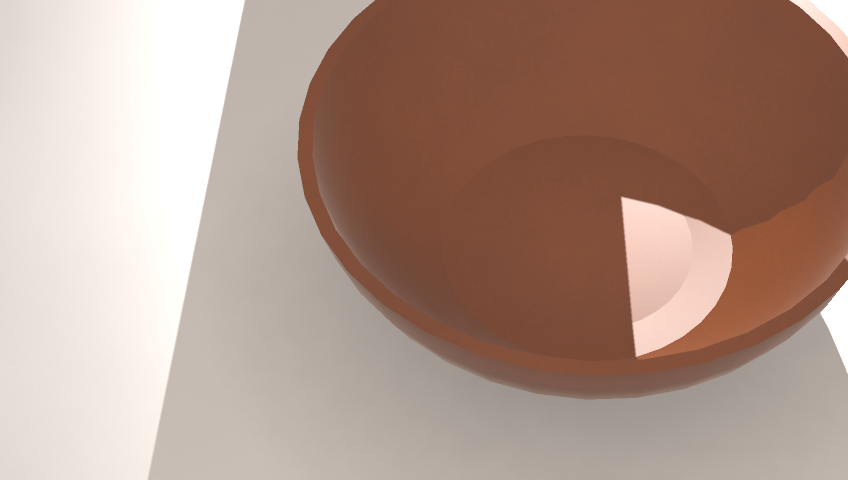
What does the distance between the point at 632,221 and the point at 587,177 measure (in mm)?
16

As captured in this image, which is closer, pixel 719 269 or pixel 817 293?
pixel 817 293

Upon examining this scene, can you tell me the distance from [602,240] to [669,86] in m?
0.041

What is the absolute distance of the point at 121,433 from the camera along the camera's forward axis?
1.076 ft

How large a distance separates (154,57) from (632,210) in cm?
12.6

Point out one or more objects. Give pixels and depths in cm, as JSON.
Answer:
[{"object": "bowl", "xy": [585, 182], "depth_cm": 35.9}]

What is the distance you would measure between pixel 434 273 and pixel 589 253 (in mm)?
34

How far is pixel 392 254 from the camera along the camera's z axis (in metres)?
0.336

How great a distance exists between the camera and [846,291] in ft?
1.124

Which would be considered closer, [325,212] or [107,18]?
[325,212]

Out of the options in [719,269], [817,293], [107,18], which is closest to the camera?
[817,293]

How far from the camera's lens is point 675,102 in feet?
1.190

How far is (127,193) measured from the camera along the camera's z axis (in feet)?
1.209

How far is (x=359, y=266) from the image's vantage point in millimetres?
300

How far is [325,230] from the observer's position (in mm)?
306

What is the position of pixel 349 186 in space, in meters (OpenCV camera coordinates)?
(-0.016, -0.011, 0.335)

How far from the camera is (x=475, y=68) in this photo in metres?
0.363

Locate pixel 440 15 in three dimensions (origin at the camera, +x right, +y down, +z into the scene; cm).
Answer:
(0.4, -5.0, 35.5)
